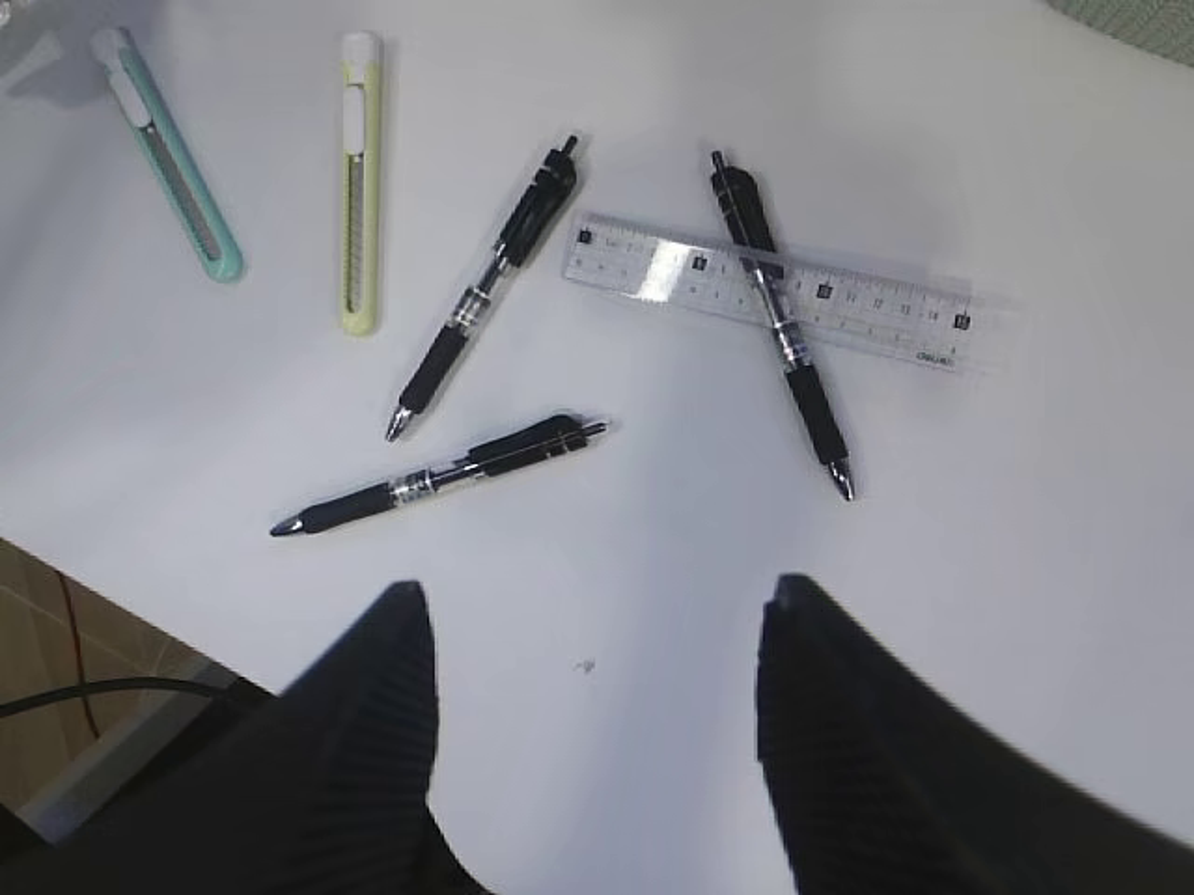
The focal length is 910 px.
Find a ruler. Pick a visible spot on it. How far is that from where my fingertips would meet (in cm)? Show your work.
Where the fingertips would meet: at (591, 603), depth ≈ 12.1 cm
Ruler: at (935, 327), depth ≈ 35.1 cm
Ahead = object depth − fingertip depth = 35.1 − 12.1 = 23.0 cm
Right of the fingertips ≈ 12.9 cm
Down from the fingertips ≈ -5.8 cm
Total distance = √(ahead² + right² + down²) = √(23.0² + 12.9² + (-5.8)²) = 27.0 cm
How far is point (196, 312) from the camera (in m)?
0.409
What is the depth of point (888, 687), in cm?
9.0
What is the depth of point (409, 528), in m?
0.386
